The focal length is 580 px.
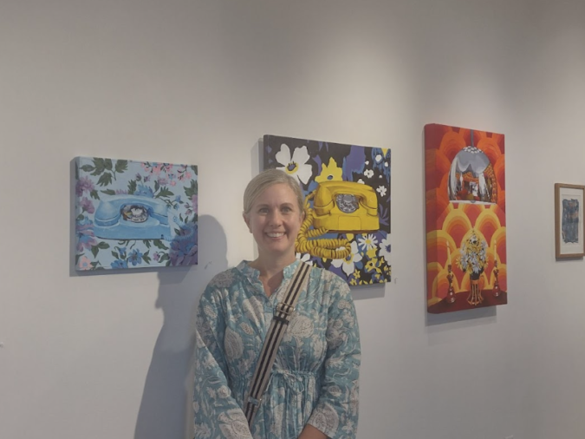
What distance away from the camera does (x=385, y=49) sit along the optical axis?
7.86 feet

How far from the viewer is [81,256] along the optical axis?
160 centimetres

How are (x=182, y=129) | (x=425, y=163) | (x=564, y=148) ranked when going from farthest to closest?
(x=564, y=148) > (x=425, y=163) > (x=182, y=129)

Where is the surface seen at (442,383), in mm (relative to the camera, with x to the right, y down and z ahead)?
(654, 717, 2552)

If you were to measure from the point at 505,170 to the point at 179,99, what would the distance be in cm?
175

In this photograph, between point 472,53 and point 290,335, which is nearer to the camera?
point 290,335

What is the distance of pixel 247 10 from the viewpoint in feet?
6.49

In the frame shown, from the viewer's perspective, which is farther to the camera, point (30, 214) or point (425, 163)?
point (425, 163)

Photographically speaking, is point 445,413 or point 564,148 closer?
point 445,413

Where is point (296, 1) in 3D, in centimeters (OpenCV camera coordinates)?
(2, -79, 212)

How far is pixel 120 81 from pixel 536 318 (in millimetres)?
2374

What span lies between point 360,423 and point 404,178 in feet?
3.27

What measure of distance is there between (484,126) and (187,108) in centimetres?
157

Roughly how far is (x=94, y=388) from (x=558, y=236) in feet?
8.20

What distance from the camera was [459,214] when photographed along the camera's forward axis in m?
2.59

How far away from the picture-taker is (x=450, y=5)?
2638 millimetres

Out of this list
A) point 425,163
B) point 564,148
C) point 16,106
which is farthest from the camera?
point 564,148

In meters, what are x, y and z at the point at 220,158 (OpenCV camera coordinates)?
(-0.24, -0.20, 1.90)

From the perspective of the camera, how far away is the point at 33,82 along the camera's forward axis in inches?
60.7

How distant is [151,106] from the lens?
175 centimetres

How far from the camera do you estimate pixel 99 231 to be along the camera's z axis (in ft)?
5.34

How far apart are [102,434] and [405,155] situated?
1.56 m

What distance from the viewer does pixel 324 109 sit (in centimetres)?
219
